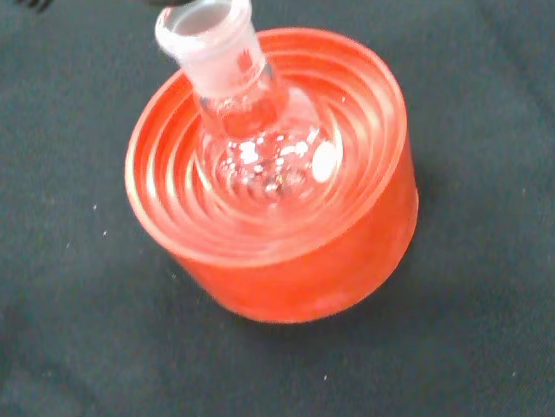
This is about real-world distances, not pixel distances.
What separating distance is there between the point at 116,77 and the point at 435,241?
17.8 centimetres

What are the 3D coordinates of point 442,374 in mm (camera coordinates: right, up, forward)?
(52, -53, 194)

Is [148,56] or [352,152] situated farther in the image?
[148,56]

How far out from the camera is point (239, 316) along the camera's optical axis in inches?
8.73

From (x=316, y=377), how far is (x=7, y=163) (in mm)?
183

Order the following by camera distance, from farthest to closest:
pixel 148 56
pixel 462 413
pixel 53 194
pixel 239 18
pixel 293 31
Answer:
pixel 148 56, pixel 53 194, pixel 293 31, pixel 462 413, pixel 239 18

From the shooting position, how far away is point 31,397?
0.742 ft

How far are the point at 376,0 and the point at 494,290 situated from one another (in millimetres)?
151

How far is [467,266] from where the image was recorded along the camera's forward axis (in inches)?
8.27

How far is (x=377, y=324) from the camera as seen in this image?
207 millimetres

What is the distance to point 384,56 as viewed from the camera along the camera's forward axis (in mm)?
267

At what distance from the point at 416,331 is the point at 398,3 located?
15.6 centimetres

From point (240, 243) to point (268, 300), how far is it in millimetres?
23

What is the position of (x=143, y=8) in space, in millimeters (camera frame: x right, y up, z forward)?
(-71, 106, 325)

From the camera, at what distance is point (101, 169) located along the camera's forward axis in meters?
0.275

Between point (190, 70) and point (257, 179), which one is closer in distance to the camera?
point (190, 70)

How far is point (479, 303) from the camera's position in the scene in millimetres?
203

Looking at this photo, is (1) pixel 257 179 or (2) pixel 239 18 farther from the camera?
(1) pixel 257 179

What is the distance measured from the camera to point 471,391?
190 mm

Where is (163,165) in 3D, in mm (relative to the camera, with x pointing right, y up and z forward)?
(-39, 15, 209)

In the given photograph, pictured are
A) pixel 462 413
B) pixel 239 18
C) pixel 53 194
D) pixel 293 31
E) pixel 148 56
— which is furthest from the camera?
pixel 148 56

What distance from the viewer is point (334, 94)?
210 mm

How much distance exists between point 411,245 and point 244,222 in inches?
2.49
